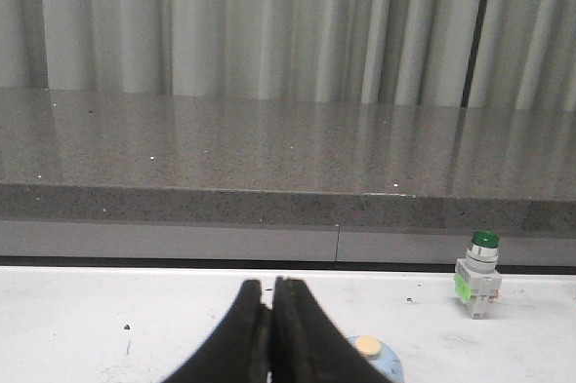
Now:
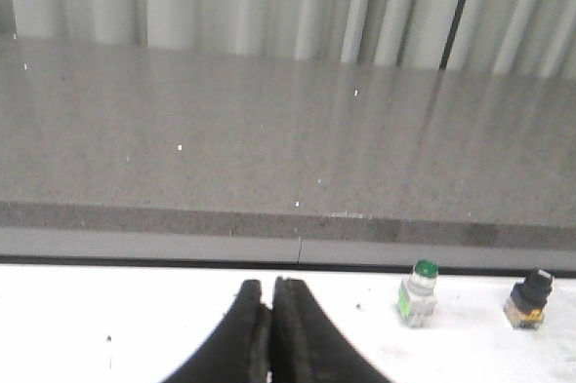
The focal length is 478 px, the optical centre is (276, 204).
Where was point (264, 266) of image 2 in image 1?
[297, 266]
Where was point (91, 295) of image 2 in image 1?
[108, 288]
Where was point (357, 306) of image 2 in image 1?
[408, 299]
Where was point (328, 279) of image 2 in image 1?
[371, 276]
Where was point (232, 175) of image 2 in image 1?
[261, 168]
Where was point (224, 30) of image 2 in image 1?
[245, 78]
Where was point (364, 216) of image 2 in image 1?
[407, 195]
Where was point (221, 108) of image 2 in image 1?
[245, 129]
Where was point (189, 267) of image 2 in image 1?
[216, 265]
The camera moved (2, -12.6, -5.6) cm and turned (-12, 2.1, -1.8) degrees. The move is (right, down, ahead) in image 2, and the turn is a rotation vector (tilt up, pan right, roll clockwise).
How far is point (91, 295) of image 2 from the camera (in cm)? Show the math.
Match in image 1: (108, 288)
Lens distortion: small
With the camera's turn undone = (108, 288) rotated by (12, -2.1, 1.8) degrees = (89, 182)
Shift in y = 182 − 295 = -113 px
Pixels from centre = 182 − 204 = -22 px
Depth = (focal length × move down − pixels from centre × move ahead) ÷ shift = (478 × (-12.6) − (-22) × (-5.6)) ÷ (-113) = (-6022.8 − 123.2) ÷ (-113) = -6146 ÷ (-113) = 54.4 cm
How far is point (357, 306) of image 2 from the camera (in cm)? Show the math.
Match in image 1: (408, 299)
Lens distortion: small
With the camera's turn undone = (408, 299) rotated by (12, -2.1, 1.8) degrees = (385, 201)
Shift in y = 201 − 306 = -105 px
Pixels from centre = 201 − 204 = -3 px
Depth = (focal length × move down − pixels from centre × move ahead) ÷ shift = (478 × (-12.6) − (-3) × (-5.6)) ÷ (-105) = (-6022.8 − 16.8) ÷ (-105) = -6039.6 ÷ (-105) = 57.5 cm
